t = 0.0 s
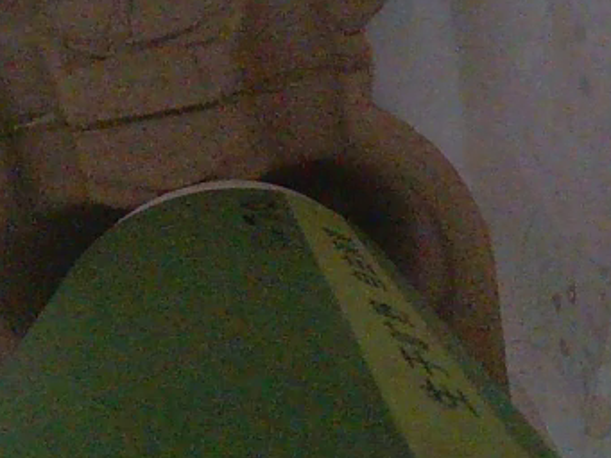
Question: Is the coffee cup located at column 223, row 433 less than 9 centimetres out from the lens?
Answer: Yes.

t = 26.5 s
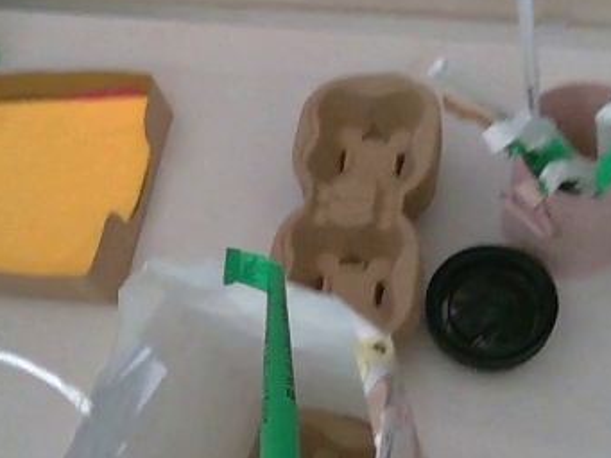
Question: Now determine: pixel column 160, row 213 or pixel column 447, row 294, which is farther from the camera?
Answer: Pixel column 160, row 213.

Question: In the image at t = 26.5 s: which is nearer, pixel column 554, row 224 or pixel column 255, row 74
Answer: Pixel column 554, row 224.

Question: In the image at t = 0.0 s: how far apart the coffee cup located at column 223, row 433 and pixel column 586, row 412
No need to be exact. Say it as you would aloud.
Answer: Fifteen centimetres.

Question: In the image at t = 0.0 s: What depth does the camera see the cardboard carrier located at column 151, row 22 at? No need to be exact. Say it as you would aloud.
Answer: Thirteen centimetres.

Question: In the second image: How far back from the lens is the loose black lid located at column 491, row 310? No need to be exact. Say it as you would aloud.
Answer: Fifty-two centimetres.

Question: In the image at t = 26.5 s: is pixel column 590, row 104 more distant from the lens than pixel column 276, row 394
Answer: Yes.

